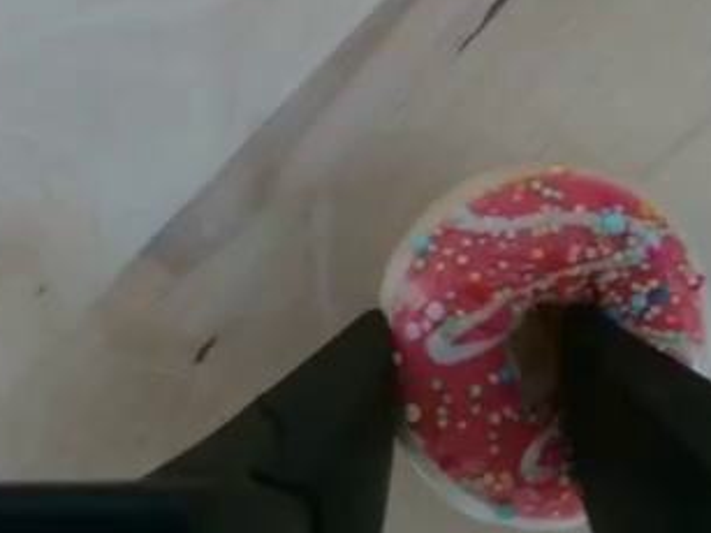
Question: Tell me the distance from the camera to the red donut near <547, 337>. Use centimeters. Roughly is fine.
Answer: 10

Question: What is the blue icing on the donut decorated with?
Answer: The icing is pinkish red, not blue, and it has pale swirls and colorful sprinkles.

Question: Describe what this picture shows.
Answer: A gripper with dark fingers is at a ring-shaped donut with icing and sprinkles, above a pale, marked surface.

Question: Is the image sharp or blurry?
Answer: Somewhat blurry

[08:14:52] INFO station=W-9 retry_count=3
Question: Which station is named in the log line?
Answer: W-9

